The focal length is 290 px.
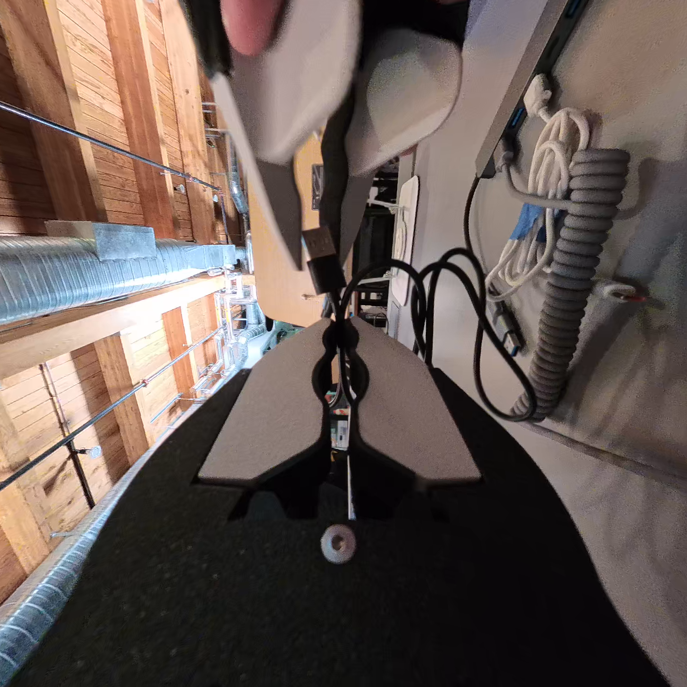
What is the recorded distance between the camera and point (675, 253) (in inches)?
4.10

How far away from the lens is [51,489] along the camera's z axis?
2.623 meters

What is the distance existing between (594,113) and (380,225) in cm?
191.4

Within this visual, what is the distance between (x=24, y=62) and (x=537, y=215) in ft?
13.623

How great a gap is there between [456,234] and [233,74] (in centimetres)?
27.5

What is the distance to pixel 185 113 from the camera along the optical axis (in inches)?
174.34

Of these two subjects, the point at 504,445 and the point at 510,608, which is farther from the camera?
the point at 504,445

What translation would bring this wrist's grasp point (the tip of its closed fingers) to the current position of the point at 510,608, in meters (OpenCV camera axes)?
(0.026, 0.049, -0.101)

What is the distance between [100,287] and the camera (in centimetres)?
216.6

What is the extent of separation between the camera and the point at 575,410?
14.7cm

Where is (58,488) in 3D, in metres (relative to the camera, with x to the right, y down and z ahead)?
(-2.649, 1.345, 2.679)

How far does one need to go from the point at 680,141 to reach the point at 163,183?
4.893m

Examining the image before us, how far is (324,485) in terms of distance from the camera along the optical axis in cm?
118.6

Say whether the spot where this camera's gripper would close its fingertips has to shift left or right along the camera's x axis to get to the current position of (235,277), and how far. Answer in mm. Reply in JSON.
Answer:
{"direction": "left", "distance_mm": 1855}

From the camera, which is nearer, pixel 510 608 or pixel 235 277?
pixel 510 608

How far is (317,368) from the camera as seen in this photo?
3.73 inches

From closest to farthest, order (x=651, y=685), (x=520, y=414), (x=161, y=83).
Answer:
(x=651, y=685), (x=520, y=414), (x=161, y=83)

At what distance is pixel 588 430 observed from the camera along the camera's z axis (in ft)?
0.456

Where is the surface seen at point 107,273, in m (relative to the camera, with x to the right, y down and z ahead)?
(-1.821, -0.543, 2.224)

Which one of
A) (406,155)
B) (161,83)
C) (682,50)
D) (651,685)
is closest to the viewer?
(651,685)

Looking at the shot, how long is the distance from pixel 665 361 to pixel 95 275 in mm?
2850

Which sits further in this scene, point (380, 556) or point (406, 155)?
point (406, 155)

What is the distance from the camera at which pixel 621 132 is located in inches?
4.97

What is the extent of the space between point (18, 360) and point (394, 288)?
2514mm

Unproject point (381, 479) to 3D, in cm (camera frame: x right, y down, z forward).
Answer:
(0.9, 3.2, 6.8)

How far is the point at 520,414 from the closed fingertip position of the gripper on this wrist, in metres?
0.120

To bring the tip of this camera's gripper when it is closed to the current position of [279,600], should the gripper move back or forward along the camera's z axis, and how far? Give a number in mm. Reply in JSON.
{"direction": "back", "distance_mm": 100}
